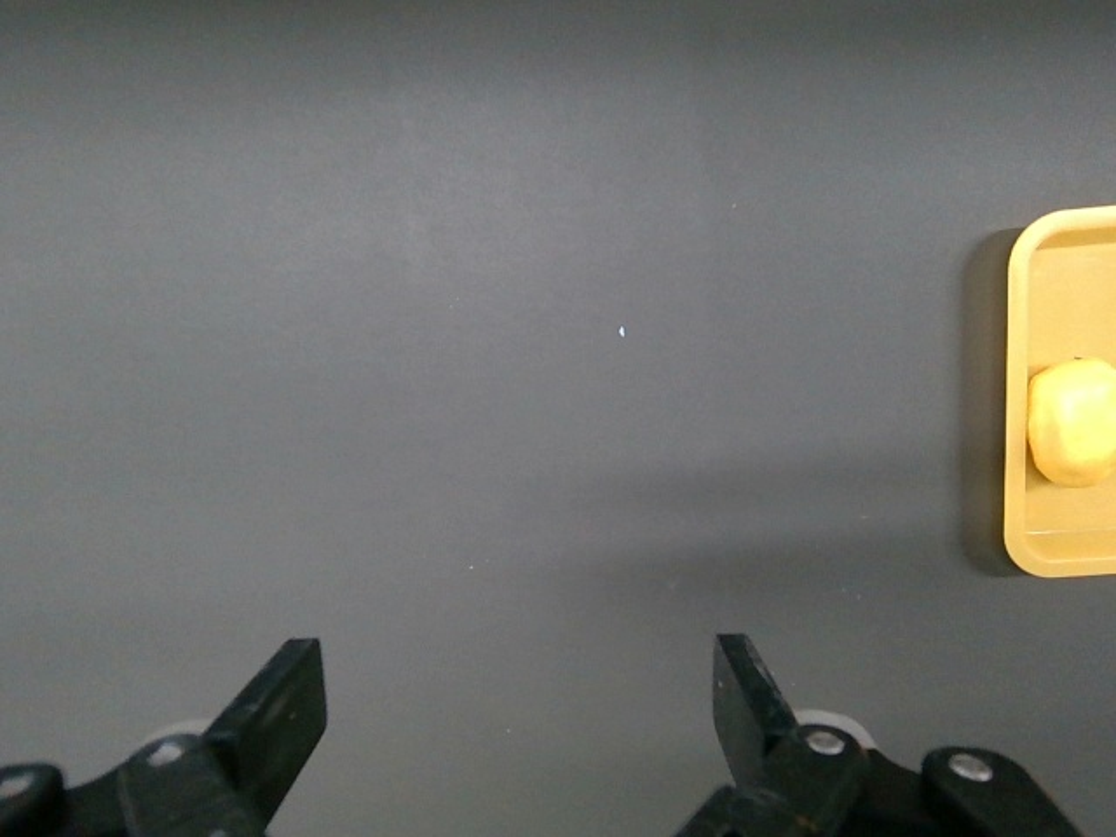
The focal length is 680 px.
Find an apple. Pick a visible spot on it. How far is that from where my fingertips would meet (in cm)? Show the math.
Where the fingertips would meet: at (521, 681), depth: about 16.4 cm
Apple: at (1071, 396), depth: about 45.2 cm
Ahead = object depth - fingertip depth = 45.2 - 16.4 = 28.8 cm
Right of the fingertips: about 35.3 cm
Down from the fingertips: about -8.2 cm
Total distance = sqrt(ahead^2 + right^2 + down^2) = sqrt(28.8^2 + 35.3^2 + (-8.2)^2) = 46.3 cm
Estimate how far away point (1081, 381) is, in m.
0.452
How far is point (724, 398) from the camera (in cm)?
51.1
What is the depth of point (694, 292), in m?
0.499
